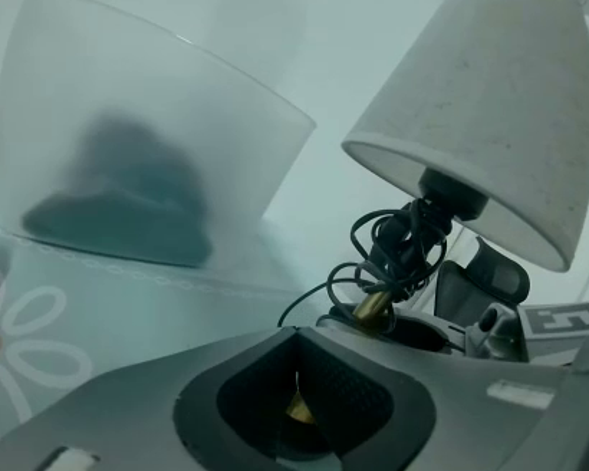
Q: I'm trying to tell which is farther from the camera, the surface at (207,111) or the spot seen at (154,303).
A: spot seen at (154,303)
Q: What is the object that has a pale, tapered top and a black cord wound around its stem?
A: It is a lamp with a fabric shade.
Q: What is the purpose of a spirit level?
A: A spirit level is used to check whether a surface is horizontal or vertical.
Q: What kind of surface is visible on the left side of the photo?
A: A pale surface with a white looped pattern
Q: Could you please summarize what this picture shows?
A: The picture shows a tilted close-up view past a grey gripper toward a translucent container with something dark inside and a lamp with a tangled black cord.
